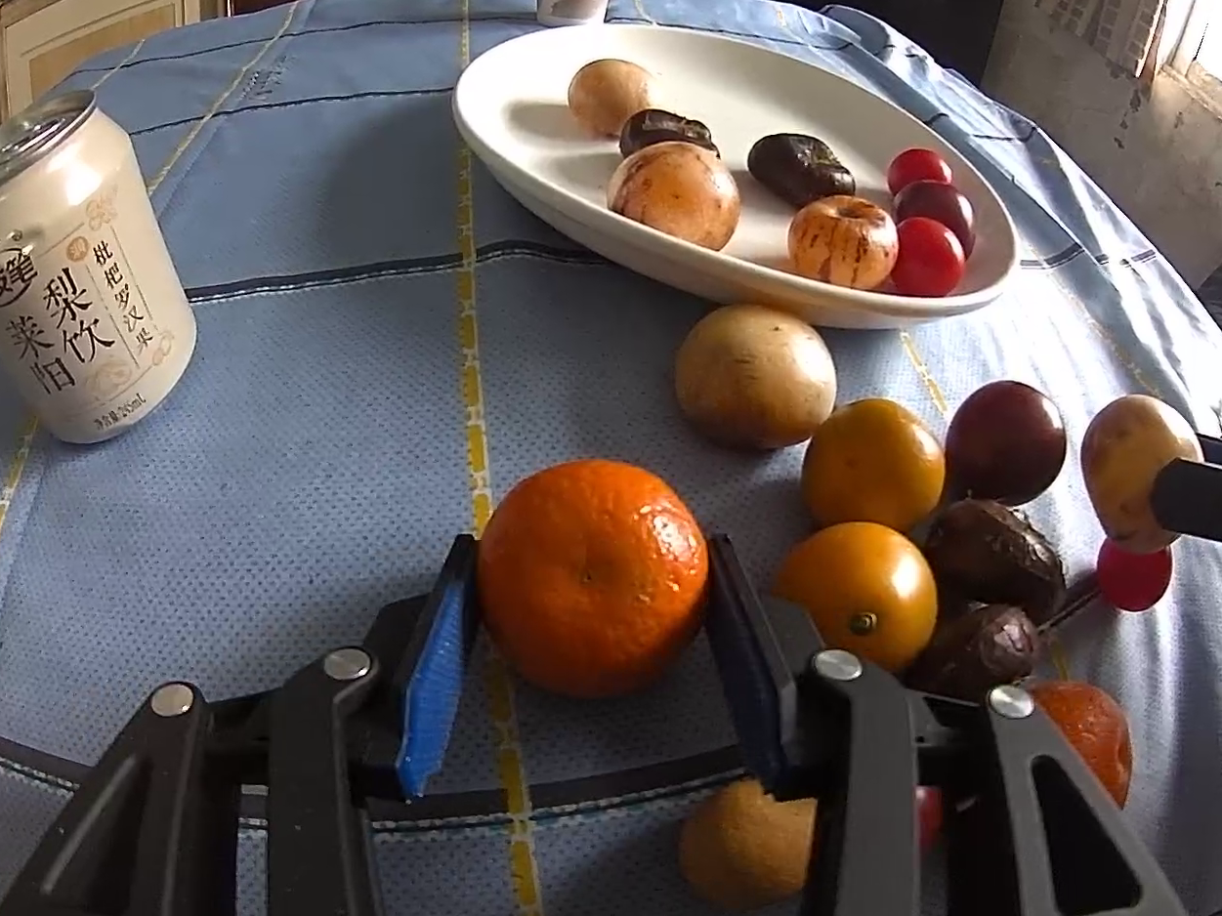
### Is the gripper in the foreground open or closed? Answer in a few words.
Closed around an orange fruit

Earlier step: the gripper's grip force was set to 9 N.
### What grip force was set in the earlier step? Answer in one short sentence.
The grip force was set to 9 N.

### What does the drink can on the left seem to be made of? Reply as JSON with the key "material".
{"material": "metal"}

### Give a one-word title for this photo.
Fruit

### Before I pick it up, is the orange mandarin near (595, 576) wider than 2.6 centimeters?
yes

